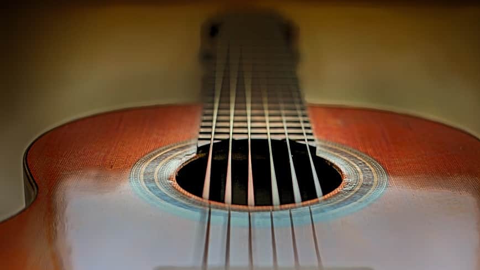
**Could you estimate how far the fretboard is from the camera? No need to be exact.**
79 cm

